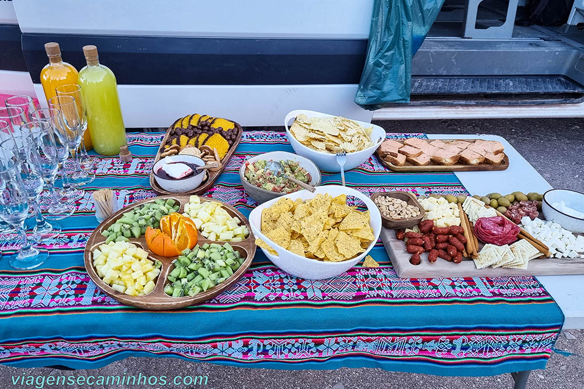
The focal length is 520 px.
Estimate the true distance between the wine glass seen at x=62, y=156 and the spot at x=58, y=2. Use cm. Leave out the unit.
85.2
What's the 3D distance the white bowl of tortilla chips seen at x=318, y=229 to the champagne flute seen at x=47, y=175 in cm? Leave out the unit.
55.9
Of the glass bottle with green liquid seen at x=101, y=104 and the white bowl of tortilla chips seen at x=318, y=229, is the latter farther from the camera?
no
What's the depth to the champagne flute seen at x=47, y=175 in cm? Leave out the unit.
105.4
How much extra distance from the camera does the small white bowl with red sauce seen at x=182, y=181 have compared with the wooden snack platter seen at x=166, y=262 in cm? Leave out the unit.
17.9
